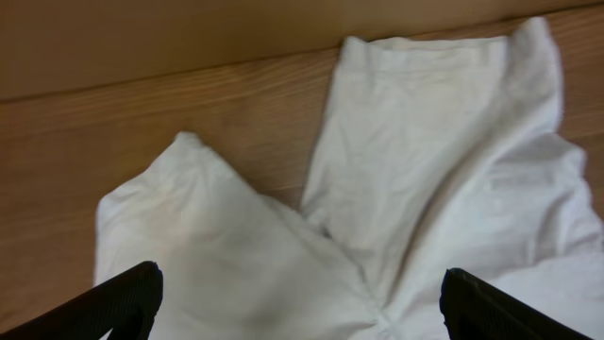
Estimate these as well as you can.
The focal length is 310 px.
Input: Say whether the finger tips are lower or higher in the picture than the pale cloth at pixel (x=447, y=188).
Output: In the picture, the finger tips appear lower than the pale cloth at pixel (x=447, y=188).
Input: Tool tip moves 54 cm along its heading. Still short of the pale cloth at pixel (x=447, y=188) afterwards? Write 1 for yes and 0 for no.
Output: 0
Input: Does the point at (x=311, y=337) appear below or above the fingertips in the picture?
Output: The point at (x=311, y=337) appears below the fingertips in the picture.
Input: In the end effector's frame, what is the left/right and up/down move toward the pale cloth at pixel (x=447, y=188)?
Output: The gripper should go 16.6 cm right and 9.9 cm down.
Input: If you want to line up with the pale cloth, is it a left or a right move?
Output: The pale cloth? right.
